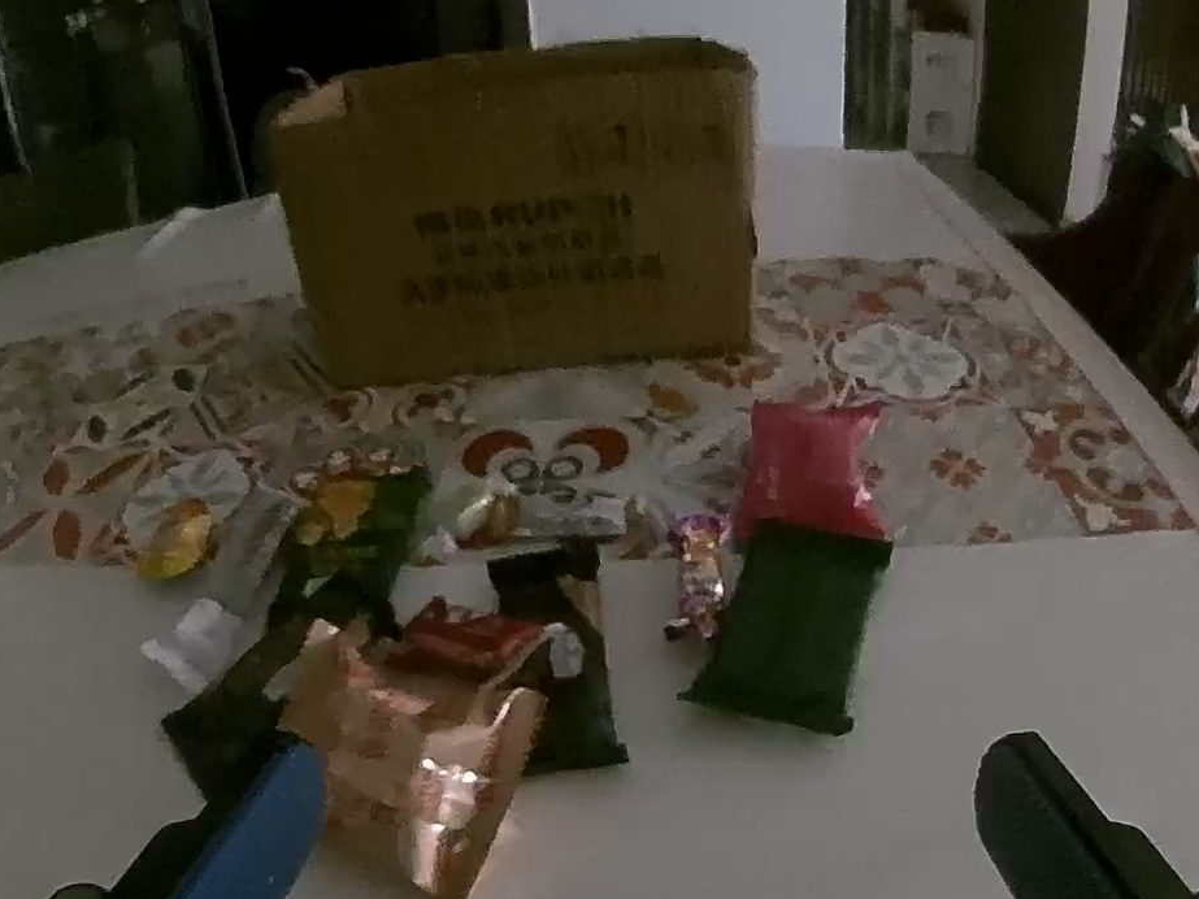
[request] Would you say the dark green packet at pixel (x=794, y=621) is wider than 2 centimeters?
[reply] yes
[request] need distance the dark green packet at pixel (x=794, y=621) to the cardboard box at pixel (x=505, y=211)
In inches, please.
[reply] about 8.9 inches
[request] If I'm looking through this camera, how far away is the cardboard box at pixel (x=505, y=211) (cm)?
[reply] about 34.9 centimeters
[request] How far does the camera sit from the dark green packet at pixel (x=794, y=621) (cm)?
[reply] about 25.3 centimeters
